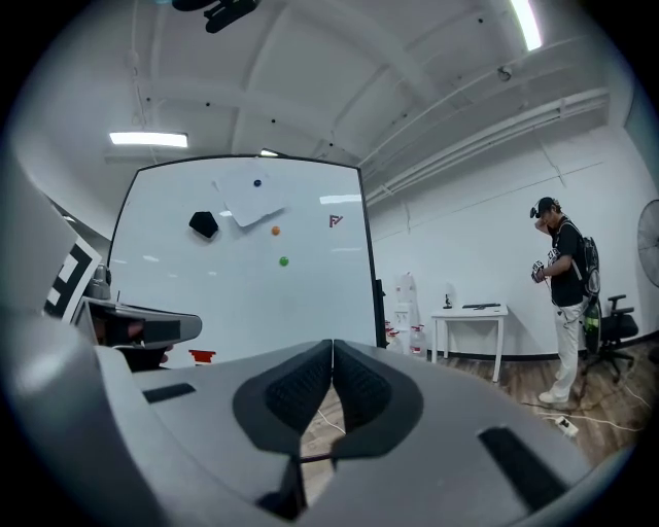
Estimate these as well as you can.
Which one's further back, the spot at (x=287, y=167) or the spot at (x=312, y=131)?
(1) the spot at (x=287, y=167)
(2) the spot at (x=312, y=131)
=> (2)
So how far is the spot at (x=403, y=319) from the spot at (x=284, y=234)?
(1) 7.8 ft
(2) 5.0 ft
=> (1)
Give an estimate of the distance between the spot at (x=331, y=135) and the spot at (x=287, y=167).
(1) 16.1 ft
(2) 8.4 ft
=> (2)
